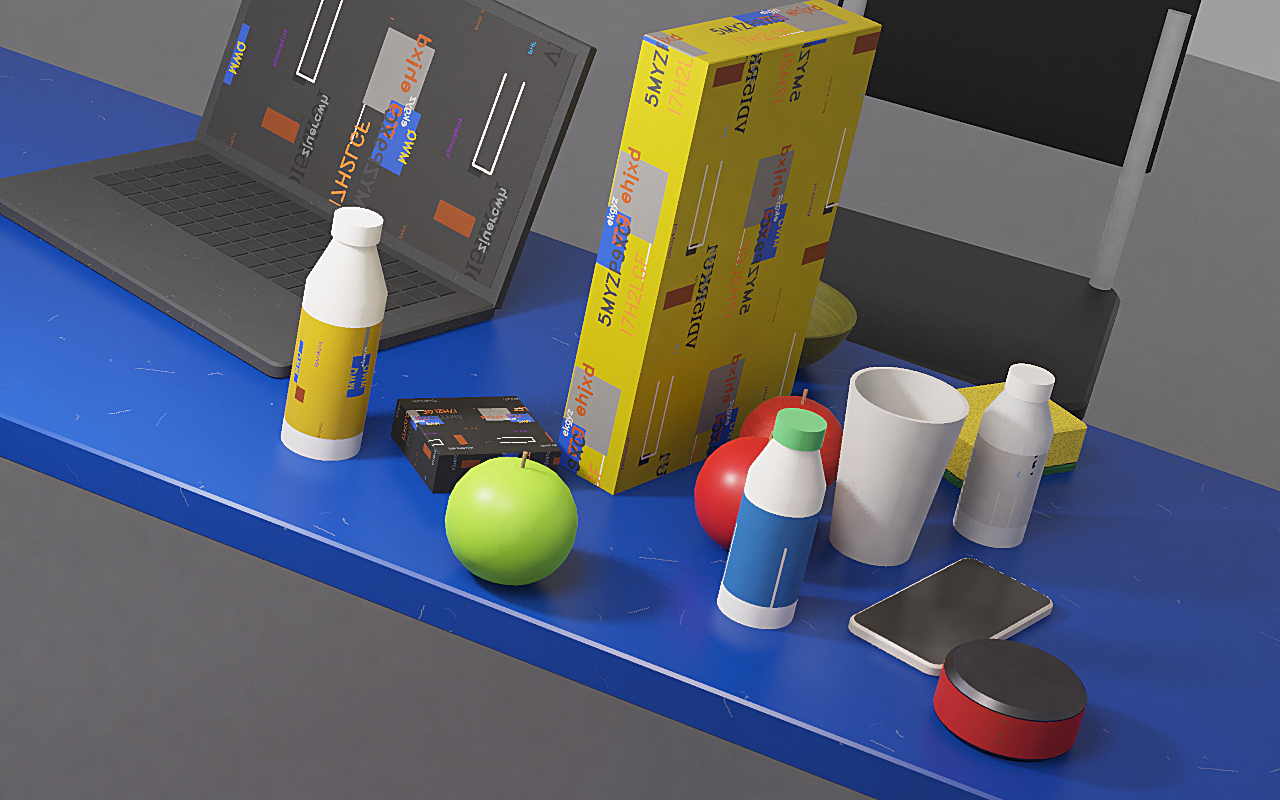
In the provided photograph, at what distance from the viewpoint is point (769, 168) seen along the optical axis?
183.1 centimetres

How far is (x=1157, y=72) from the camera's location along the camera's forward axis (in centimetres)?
346.0

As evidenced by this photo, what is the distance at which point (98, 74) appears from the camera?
4832 millimetres

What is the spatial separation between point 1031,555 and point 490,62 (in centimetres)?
52.3

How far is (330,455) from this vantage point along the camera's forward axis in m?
1.815

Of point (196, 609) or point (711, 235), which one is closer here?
point (711, 235)

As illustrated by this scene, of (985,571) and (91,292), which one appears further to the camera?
(91,292)

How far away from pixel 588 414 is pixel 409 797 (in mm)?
1346

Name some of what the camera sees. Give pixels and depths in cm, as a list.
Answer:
- cup (892, 461): 179.7 cm
- box (713, 235): 181.2 cm

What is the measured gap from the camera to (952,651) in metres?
1.687

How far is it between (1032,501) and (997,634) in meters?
0.149

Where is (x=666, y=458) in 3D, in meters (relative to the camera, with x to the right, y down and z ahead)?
(0.017, 0.038, 1.884)

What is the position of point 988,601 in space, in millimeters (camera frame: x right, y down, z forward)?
(217, 125, 1806)

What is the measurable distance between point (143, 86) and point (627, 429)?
3150mm

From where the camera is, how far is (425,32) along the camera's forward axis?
82.31 inches

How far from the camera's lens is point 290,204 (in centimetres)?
213.8

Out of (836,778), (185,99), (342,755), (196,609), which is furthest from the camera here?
(185,99)

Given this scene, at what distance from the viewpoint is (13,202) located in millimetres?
2045
